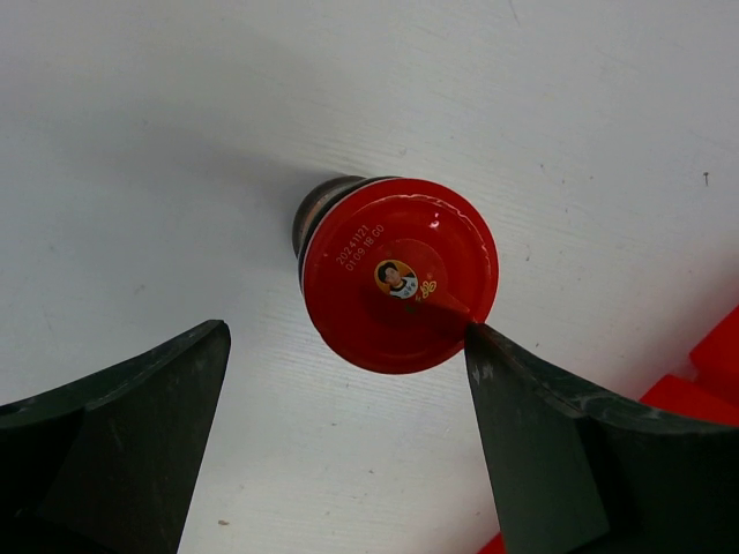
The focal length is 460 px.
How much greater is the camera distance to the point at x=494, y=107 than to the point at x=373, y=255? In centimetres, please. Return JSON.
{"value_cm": 12.5}
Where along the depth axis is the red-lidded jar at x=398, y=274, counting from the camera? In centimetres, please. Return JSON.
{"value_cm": 15.3}
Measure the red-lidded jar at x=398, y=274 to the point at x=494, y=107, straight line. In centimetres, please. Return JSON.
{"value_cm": 17.5}
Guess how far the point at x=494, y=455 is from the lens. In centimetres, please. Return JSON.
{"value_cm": 11.8}
